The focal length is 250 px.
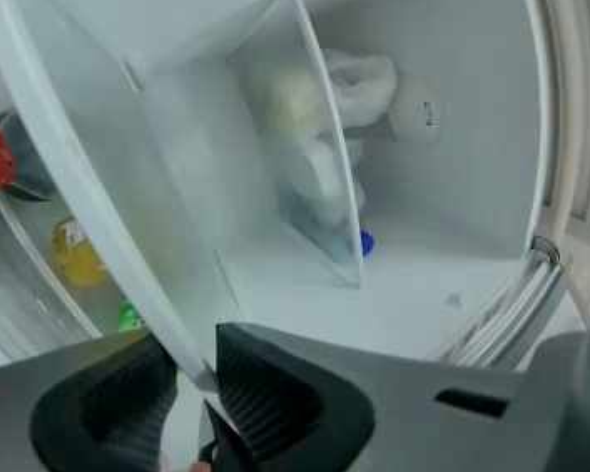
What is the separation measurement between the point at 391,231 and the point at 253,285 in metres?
0.277

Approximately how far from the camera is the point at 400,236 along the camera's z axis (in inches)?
18.98

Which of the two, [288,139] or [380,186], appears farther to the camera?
[380,186]

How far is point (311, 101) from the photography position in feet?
1.217

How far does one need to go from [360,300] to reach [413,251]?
12.9cm

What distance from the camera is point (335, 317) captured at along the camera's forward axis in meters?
0.394

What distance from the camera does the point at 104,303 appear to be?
28.8 cm

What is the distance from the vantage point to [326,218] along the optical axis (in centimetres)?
45.4

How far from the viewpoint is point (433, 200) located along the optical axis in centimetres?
48.2

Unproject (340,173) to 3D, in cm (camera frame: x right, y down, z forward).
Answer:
(5.8, -7.6, 32.1)

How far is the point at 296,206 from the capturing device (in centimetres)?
54.0

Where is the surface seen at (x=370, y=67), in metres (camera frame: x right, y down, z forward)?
(0.131, -0.247, 0.357)

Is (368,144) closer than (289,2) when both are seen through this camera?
No

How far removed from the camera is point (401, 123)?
43.7cm

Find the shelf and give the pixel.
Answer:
[82,143]

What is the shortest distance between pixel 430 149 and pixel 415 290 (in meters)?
0.229

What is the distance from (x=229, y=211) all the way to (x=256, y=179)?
0.311 feet

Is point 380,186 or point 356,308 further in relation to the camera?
point 380,186
